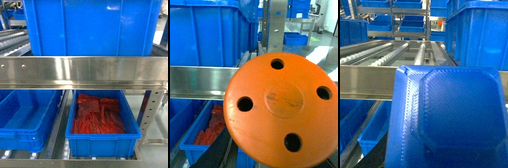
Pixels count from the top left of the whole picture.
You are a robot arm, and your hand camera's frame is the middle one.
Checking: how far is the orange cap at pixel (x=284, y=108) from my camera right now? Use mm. About 74 millimeters.
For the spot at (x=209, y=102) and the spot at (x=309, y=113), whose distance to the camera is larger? The spot at (x=209, y=102).
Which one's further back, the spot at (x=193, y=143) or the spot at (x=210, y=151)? The spot at (x=193, y=143).
